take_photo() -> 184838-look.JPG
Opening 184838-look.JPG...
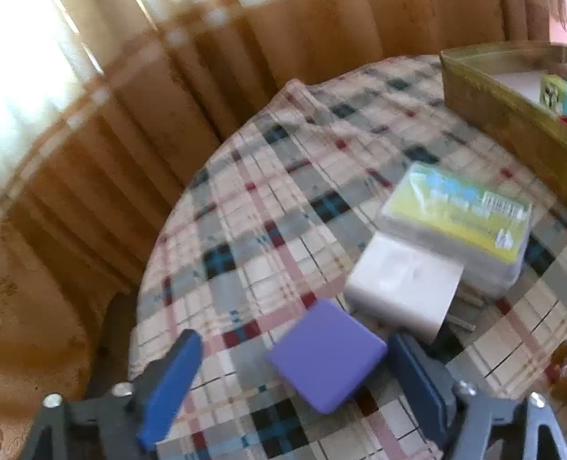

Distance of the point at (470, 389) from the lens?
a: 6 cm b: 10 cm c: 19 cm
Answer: a
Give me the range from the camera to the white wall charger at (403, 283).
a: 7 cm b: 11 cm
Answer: b
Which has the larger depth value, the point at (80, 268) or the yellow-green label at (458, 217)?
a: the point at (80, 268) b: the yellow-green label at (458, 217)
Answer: a
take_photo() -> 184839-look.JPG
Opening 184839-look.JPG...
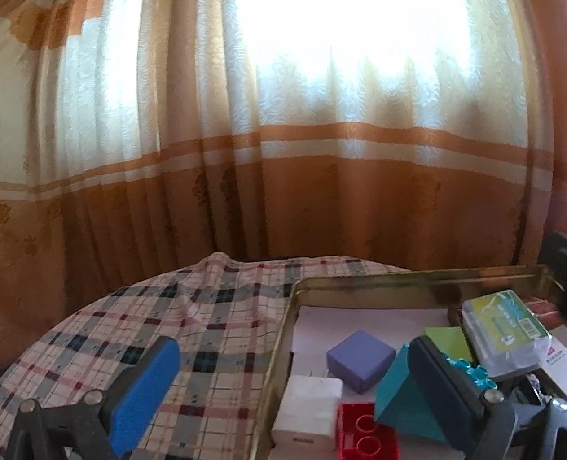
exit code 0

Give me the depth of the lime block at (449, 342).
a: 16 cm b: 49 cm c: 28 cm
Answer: a
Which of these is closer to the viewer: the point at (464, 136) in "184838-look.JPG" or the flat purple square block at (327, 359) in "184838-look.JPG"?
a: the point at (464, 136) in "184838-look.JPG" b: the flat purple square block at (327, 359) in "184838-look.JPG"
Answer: b
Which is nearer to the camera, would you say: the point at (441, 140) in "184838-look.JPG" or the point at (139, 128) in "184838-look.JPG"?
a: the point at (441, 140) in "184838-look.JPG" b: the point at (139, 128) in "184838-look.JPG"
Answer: a
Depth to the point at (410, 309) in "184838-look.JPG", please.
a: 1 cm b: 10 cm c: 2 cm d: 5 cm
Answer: b
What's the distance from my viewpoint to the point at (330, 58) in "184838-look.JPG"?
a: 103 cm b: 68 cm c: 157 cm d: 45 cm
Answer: d
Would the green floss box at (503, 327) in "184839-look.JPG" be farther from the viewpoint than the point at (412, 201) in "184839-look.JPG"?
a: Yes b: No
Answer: b
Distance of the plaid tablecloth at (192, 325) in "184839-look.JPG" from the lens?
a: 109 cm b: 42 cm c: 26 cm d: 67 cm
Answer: c
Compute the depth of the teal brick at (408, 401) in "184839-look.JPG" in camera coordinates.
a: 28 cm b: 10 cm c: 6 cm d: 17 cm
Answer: b
